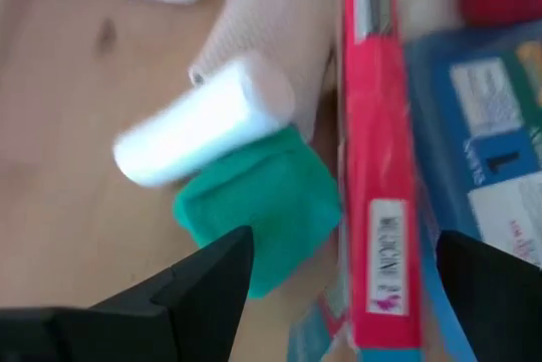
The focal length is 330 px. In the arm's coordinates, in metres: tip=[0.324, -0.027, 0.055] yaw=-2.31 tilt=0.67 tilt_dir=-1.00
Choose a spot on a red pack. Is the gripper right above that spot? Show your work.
Red pack: pixel (378, 181)
Going straight down, the gripper lands at: (345, 240)
Offset right in the picture ~ 0.003 m
Offset up in the picture ~ 0.014 m
Picture right, in the arm's axes = (cos(yaw), sin(yaw)) = (cos(-2.31), sin(-2.31)) = (-0.674, -0.739)
Picture up, in the arm's axes = (-sin(yaw), cos(yaw)) = (0.739, -0.674)
Move = offset right * picture right + offset up * picture up = 0.003 * (-0.674, -0.739) + 0.014 * (0.739, -0.674) = (0.008, -0.012) m
New position = tip + move = (0.324, -0.027) + (0.008, -0.012) = (0.332, -0.039) m
Length of the move = sqrt(0.008**2 + (-0.012)**2) = 0.014 m
Lined up (within 0.02 m)? 0.014 < 0.02, so yes
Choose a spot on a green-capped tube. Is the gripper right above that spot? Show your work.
Green-capped tube: pixel (259, 205)
Going straight down, the gripper lands at: (345, 240)
Offset right in the picture ~ -0.029 m
Offset up in the picture ~ 0.011 m
Picture right, in the arm's axes = (cos(yaw), sin(yaw)) = (cos(-2.31), sin(-2.31)) = (-0.674, -0.739)
Picture up, in the arm's axes = (-sin(yaw), cos(yaw)) = (0.739, -0.674)
Move = offset right * picture right + offset up * picture up = -0.029 * (-0.674, -0.739) + 0.011 * (0.739, -0.674) = (0.028, 0.014) m
New position = tip + move = (0.324, -0.027) + (0.028, 0.014) = (0.352, -0.013) m
Length of the move = sqrt(0.028**2 + 0.014**2) = 0.031 m
Lined up (within 0.02 m)? 0.031 >= 0.02, so no
